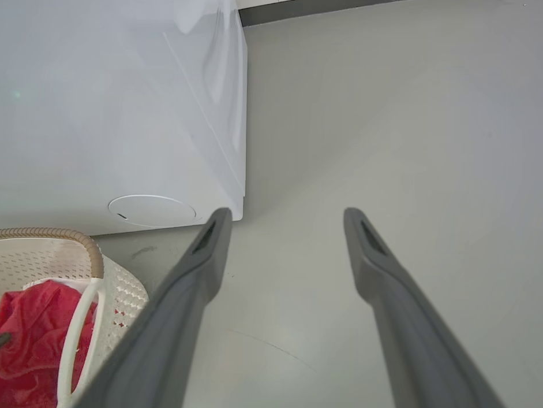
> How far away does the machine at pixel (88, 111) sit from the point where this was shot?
241 mm
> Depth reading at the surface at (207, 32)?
381 mm
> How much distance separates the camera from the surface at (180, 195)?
372 mm
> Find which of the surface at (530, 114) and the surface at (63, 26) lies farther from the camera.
the surface at (530, 114)
